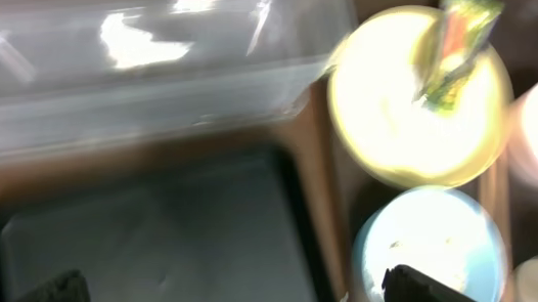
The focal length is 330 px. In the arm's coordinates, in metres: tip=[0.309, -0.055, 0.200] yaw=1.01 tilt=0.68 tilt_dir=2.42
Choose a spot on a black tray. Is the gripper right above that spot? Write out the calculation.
Black tray: pixel (188, 243)
Spot straight below the gripper: (201, 253)
Offset right in the image: about -0.012 m
Offset up in the image: about 0.009 m
Image right, in the arm's axes = (cos(yaw), sin(yaw)) = (cos(1.01), sin(1.01)) = (0.532, 0.847)
Image up, in the arm's axes = (-sin(yaw), cos(yaw)) = (-0.847, 0.532)
Move = offset right * image right + offset up * image up = -0.012 * (0.532, 0.847) + 0.009 * (-0.847, 0.532) = (-0.014, -0.005) m
Target = tip + move = (0.309, -0.055) + (-0.014, -0.005) = (0.295, -0.060) m
Length of the move = sqrt((-0.014)^2 + (-0.005)^2) = 0.015 m
Lined up (within 0.02 m)? 0.015 < 0.02, so yes
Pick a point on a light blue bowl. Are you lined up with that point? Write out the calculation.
Light blue bowl: pixel (430, 208)
Spot straight below the gripper: (201, 253)
Offset right in the image: about 0.201 m
Offset up in the image: about 0.041 m
Image right, in the arm's axes = (cos(yaw), sin(yaw)) = (cos(1.01), sin(1.01)) = (0.532, 0.847)
Image up, in the arm's axes = (-sin(yaw), cos(yaw)) = (-0.847, 0.532)
Move = offset right * image right + offset up * image up = 0.201 * (0.532, 0.847) + 0.041 * (-0.847, 0.532) = (0.072, 0.192) m
Target = tip + move = (0.309, -0.055) + (0.072, 0.192) = (0.381, 0.137) m
Length of the move = sqrt(0.072^2 + 0.192^2) = 0.205 m
Lined up (within 0.02 m)? 0.205 >= 0.02, so no
